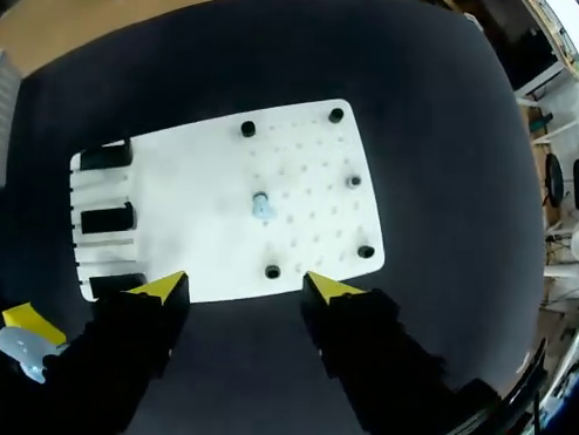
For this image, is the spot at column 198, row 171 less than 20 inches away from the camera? Yes
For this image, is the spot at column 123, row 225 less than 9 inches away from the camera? Yes
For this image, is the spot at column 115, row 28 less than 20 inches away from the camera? No
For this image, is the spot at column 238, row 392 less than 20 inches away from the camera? Yes
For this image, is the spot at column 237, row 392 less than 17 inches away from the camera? Yes
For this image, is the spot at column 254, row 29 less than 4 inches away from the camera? No
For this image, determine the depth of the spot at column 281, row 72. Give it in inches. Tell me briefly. That's 8.5 inches.
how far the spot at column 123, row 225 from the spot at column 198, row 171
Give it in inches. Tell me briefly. My estimate is 3.2 inches.
